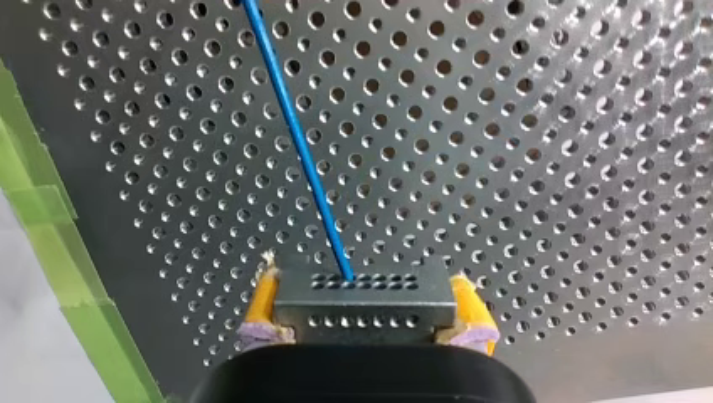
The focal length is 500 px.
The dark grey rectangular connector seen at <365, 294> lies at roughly 11.8cm from the camera.
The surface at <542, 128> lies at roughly 28.4cm from the camera.
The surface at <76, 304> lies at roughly 36.9cm from the camera.
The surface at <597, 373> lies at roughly 35.8cm from the camera.
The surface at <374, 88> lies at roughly 28.5cm from the camera.
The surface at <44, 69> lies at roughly 29.2cm from the camera.
